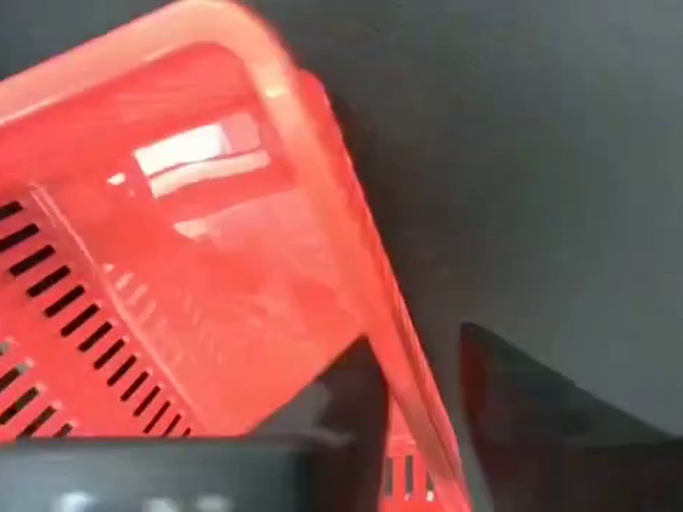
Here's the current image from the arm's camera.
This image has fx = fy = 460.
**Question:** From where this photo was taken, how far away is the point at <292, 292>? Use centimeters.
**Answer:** 14.7 centimeters

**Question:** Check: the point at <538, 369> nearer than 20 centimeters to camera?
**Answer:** Yes

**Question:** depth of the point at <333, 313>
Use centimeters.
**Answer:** 14.6 centimeters

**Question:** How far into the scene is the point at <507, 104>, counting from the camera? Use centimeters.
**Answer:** 10.3 centimeters

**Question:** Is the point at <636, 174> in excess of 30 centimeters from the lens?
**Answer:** No

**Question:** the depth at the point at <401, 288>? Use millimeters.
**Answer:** 138 millimeters

